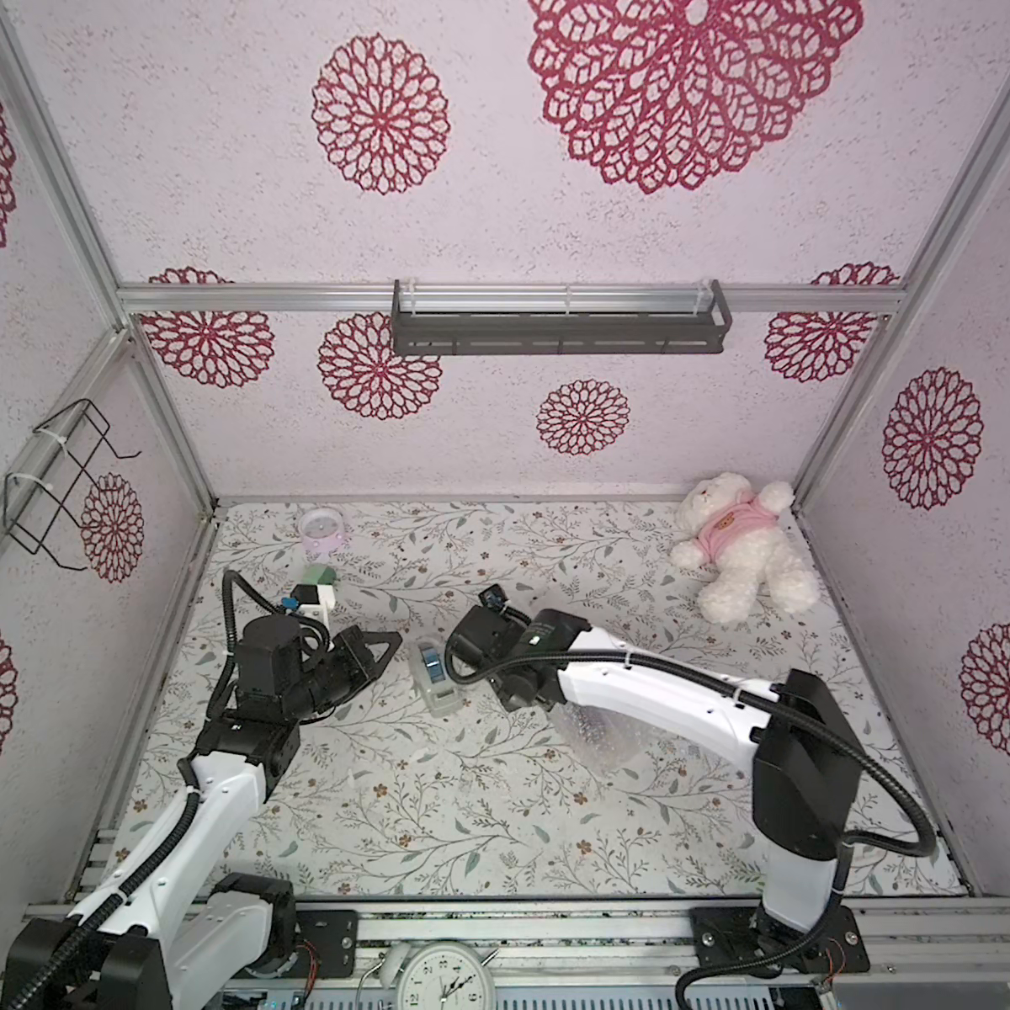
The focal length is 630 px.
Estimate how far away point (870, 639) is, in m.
1.086
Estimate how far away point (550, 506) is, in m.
1.234
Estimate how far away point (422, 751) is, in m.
0.916
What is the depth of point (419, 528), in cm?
119.9
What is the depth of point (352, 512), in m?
1.222
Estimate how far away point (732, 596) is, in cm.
99.9
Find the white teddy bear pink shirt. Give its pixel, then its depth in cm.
(734, 531), 107.0 cm
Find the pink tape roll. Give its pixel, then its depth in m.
(325, 534), 1.151 m
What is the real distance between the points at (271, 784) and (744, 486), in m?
0.923
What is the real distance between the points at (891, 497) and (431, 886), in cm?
92.5
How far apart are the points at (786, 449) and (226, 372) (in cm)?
103.0
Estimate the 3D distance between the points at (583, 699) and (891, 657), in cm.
73.9
